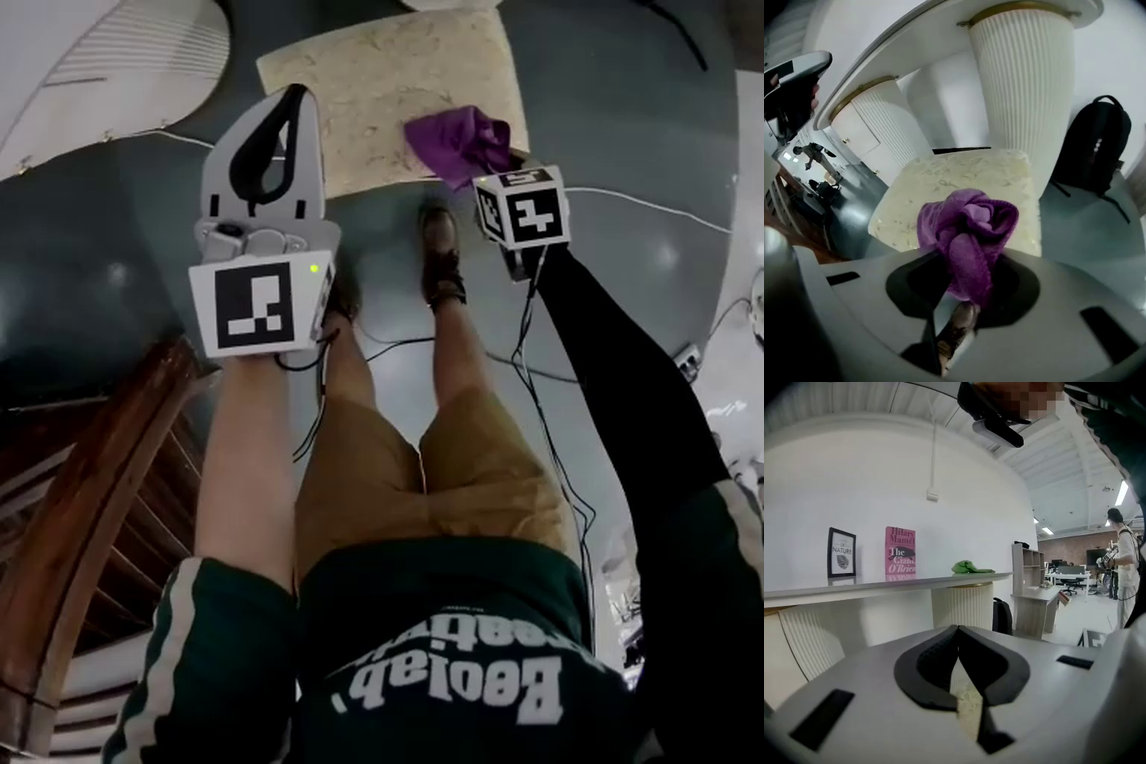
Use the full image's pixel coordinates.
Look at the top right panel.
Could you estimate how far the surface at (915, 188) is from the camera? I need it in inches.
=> 9.2 in.
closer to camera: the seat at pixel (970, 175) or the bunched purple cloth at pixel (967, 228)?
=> The bunched purple cloth.
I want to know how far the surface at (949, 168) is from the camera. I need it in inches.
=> 9.2 in.
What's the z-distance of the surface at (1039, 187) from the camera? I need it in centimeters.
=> 45.8 cm.
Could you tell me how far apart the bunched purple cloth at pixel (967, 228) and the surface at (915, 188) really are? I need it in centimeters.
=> 17.0 cm.
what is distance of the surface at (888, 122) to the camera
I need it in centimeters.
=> 42.5 cm.
